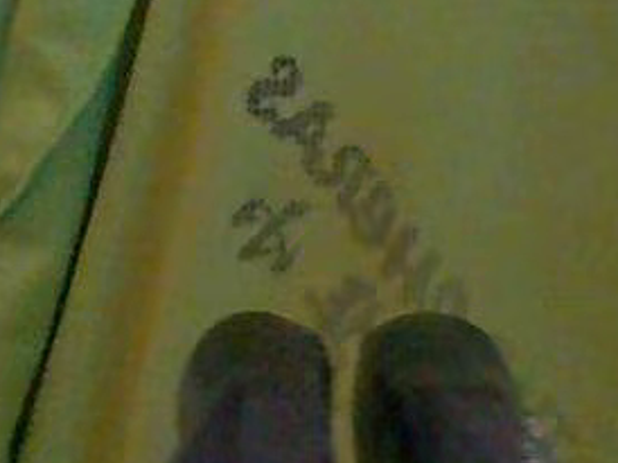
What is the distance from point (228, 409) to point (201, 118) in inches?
6.50

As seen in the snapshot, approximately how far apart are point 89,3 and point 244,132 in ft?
0.169

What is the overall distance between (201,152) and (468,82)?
68mm

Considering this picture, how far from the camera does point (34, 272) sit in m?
0.244

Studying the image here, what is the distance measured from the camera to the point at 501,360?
8.8cm

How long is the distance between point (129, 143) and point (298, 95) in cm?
4.5

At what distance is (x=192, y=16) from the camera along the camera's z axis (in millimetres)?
227

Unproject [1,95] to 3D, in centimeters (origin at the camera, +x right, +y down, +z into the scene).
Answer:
(-8.2, -3.6, 24.8)

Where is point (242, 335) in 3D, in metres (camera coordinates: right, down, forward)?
(-0.006, 0.010, 0.085)

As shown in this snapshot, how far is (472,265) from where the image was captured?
0.679ft

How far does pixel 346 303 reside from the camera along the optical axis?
0.724 feet

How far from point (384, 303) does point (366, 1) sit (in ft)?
0.225

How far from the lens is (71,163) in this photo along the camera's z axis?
0.242 metres

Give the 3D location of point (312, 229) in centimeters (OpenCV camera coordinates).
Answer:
(0.1, 0.0, 22.4)

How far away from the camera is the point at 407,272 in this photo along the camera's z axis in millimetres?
214

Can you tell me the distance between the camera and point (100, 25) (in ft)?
0.769

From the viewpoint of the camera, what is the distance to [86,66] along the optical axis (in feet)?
0.768
